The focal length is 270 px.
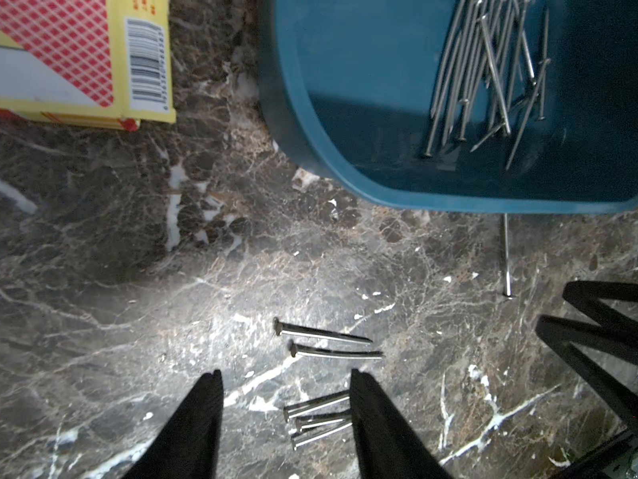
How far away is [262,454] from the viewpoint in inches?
6.61

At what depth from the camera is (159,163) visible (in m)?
0.115

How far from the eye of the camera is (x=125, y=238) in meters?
0.114

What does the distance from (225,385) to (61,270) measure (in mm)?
98

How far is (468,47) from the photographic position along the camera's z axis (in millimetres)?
179

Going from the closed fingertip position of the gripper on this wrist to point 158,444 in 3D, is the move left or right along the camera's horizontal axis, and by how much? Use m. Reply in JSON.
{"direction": "left", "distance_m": 0.027}

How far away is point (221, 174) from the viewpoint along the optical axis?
0.421 ft

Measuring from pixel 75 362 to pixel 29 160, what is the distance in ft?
0.279

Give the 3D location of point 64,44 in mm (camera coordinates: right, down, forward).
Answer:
(-87, -62, 80)

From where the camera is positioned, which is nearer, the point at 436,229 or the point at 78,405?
the point at 78,405

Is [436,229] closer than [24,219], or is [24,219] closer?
[24,219]

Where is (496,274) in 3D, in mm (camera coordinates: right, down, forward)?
(144, 27, 241)

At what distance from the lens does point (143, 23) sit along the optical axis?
3.49 inches

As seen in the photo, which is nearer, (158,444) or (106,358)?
(158,444)

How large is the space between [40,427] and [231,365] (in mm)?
88

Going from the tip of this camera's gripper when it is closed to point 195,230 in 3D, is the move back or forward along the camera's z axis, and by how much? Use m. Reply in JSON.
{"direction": "forward", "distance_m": 0.032}

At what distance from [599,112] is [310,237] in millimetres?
200

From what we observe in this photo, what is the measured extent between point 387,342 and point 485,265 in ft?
0.337

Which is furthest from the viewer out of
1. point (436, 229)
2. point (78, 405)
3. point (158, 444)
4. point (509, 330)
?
point (509, 330)

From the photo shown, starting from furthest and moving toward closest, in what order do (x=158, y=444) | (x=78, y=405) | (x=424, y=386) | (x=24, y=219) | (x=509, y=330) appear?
(x=509, y=330)
(x=424, y=386)
(x=78, y=405)
(x=24, y=219)
(x=158, y=444)

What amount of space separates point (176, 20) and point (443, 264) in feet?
0.696

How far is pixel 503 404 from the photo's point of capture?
0.920ft

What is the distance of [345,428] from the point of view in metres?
0.196

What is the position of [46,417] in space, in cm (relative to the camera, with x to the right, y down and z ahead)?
(-12.6, 7.7, 11.1)

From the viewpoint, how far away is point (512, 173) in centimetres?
21.6

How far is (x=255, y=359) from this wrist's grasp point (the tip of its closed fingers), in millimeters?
66

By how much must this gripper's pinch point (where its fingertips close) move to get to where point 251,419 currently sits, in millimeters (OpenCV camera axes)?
(-30, 53, 65)
